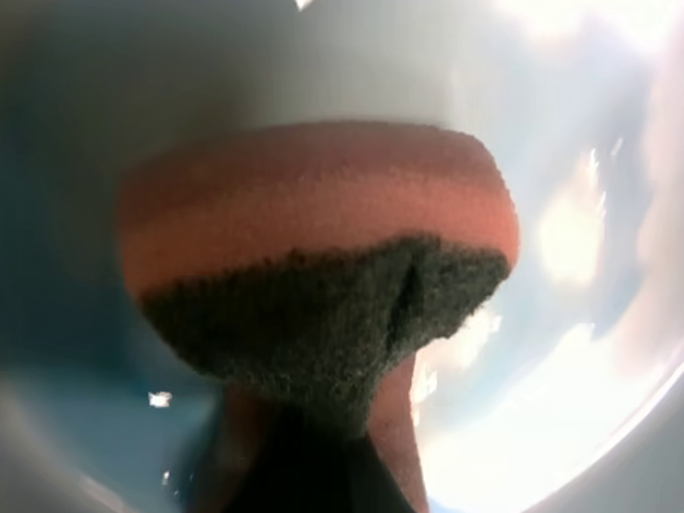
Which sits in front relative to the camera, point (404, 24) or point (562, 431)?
point (404, 24)

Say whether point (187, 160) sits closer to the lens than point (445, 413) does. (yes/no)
yes

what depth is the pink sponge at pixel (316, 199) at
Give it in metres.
~0.072 m

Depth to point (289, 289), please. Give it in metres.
~0.072 m

